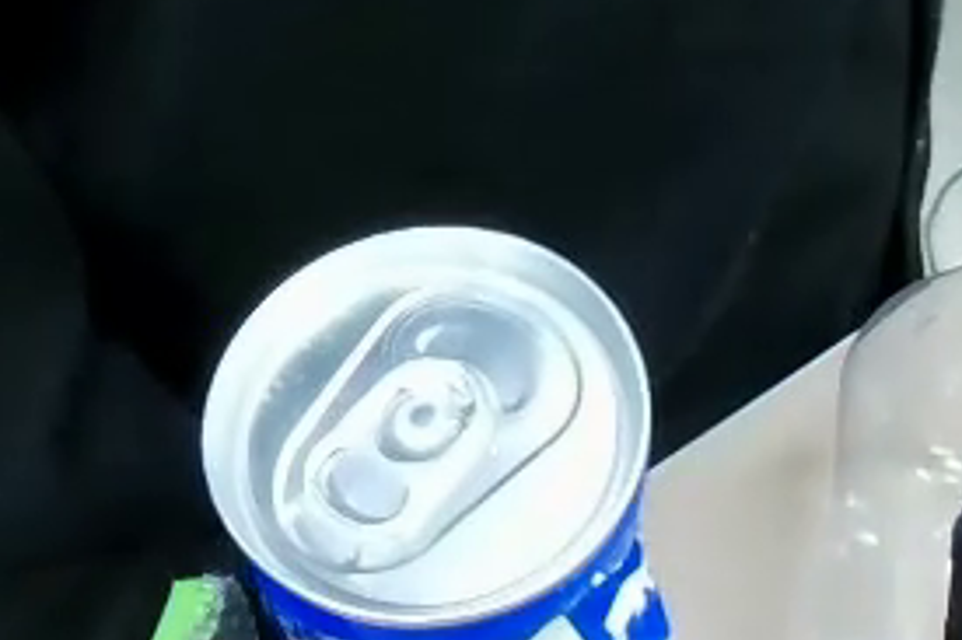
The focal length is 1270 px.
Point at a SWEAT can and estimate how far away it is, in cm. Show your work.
Location: (425, 414)
Edges: (243, 548), (637, 517)
Span in pixels = √((637 − 243)² + (548 − 517)²) = 395 px
Real span ≈ 4.4 cm
Depth = focal length × real span ÷ span in pixels = 1270 × 4.4 ÷ 395 = 14.1 cm
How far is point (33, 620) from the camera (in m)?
0.220
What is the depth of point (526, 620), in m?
0.136
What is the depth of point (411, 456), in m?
0.143
